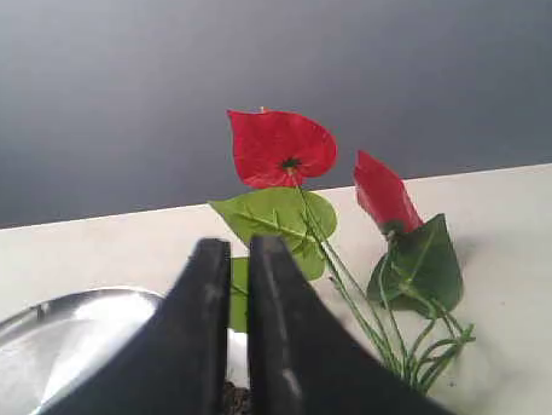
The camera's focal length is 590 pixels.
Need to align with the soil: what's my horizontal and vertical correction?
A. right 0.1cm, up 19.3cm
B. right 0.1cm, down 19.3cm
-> B
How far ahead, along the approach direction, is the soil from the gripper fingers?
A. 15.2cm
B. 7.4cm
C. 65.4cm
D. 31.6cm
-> A
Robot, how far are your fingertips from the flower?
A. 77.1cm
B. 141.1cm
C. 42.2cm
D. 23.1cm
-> C
